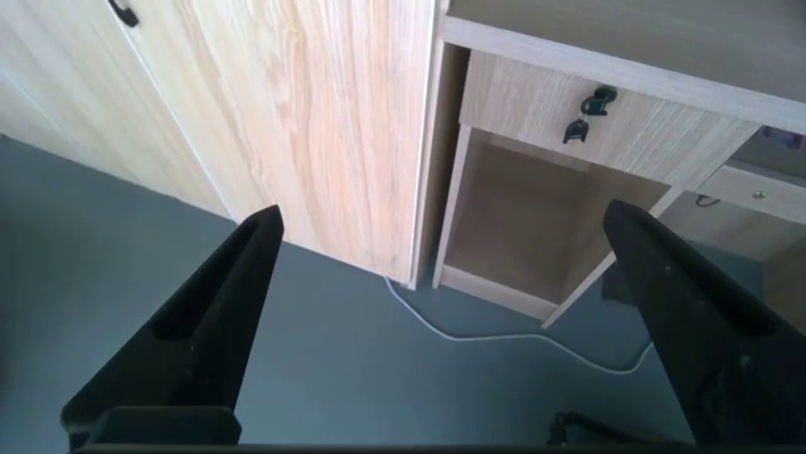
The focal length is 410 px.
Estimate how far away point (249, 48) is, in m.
0.497
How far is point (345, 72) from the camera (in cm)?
47.8
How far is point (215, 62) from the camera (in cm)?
53.8
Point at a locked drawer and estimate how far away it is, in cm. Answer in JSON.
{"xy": [659, 139], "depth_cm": 42.6}
